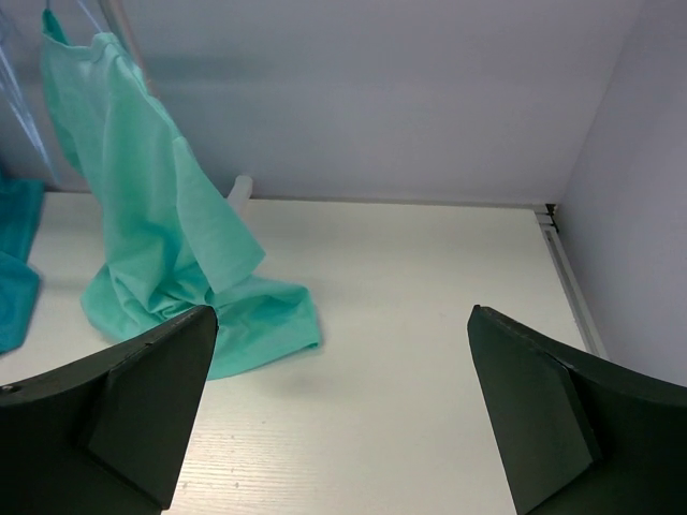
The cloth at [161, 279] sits 44.7cm from the gripper's fingertips.
